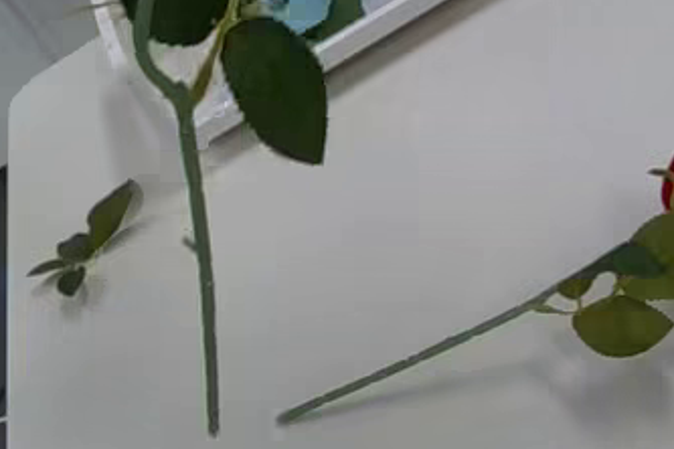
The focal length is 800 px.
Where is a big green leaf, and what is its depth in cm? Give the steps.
Pixel: (278, 87)
Edge pixels: (244, 110), (320, 72)
Apparent size = √((320 - 244)² + (110 - 72)²) = 85 px
Physical size ≈ 2.8 cm
Depth = focal length × physical size / apparent size = 800 × 2.8 / 85 = 26.4 cm
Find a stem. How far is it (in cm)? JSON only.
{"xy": [541, 298], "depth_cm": 43.5}
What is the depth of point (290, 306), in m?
0.559
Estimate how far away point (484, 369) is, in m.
0.452
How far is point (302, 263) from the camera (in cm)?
58.3
